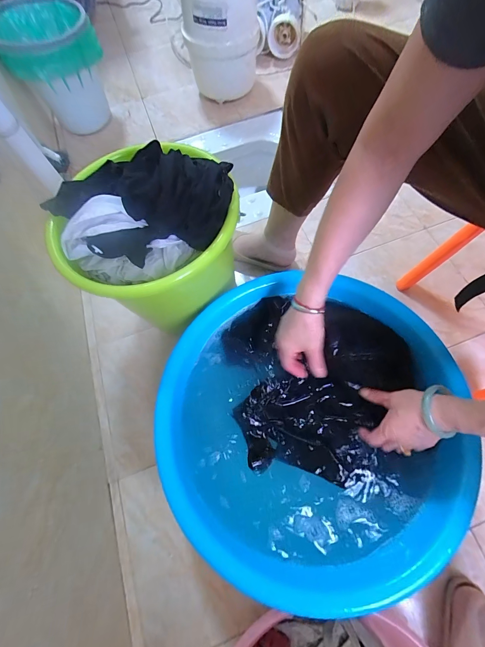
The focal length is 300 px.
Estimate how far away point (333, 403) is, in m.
0.488
